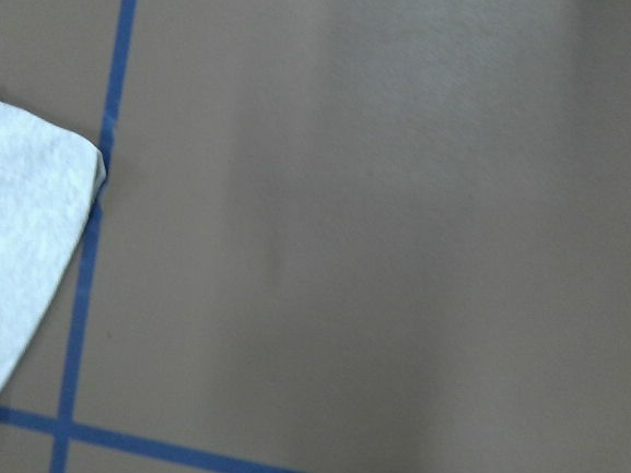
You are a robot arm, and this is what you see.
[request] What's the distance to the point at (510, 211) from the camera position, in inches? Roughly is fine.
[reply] 11 inches.
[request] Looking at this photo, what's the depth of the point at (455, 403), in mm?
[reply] 264 millimeters.
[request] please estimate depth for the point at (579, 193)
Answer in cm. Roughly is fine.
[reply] 27 centimeters.
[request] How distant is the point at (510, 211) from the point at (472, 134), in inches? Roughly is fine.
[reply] 2 inches.
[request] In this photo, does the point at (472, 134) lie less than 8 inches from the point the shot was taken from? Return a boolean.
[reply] False
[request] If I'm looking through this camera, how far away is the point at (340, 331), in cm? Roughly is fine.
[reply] 28 centimeters.
